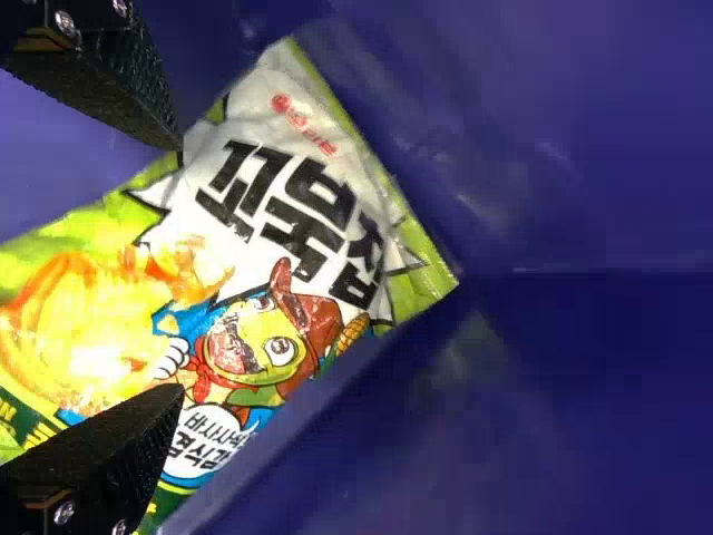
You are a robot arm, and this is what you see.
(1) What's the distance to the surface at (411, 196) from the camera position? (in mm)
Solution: ~262 millimeters.
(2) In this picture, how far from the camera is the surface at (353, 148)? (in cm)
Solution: ~23.8 centimeters.
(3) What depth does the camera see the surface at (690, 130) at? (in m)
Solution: ~0.126 meters.
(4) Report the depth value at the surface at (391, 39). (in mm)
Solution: ~189 millimeters.
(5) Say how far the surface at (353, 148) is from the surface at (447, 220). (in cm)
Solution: ~6.7 centimeters.
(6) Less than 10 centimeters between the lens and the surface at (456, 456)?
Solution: No.
